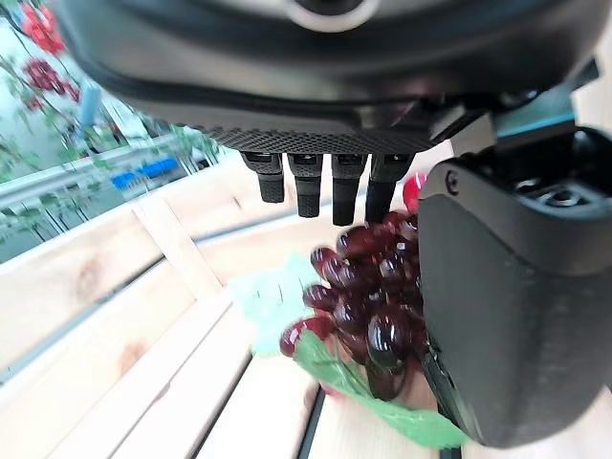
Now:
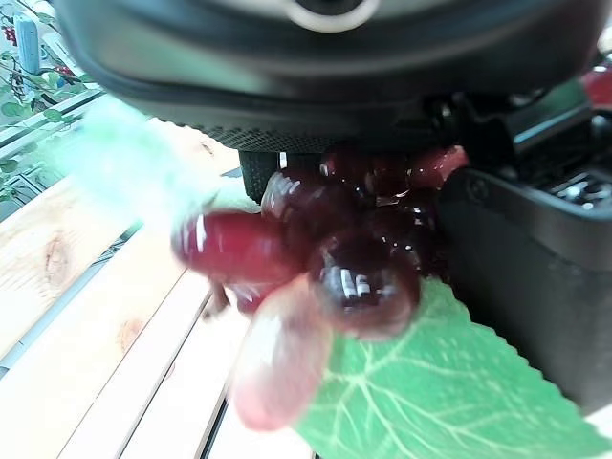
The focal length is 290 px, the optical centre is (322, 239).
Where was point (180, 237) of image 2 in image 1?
moved
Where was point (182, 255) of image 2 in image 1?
moved
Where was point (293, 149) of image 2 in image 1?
on the gripper
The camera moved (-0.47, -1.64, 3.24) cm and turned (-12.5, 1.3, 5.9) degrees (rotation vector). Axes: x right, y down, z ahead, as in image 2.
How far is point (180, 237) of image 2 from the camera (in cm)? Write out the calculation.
In image 1: it moved, so can't triangulate
Depth by eye ~ 7.8 cm
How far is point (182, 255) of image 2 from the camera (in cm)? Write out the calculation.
In image 1: it moved, so can't triangulate
Depth by eye ~ 7.7 cm
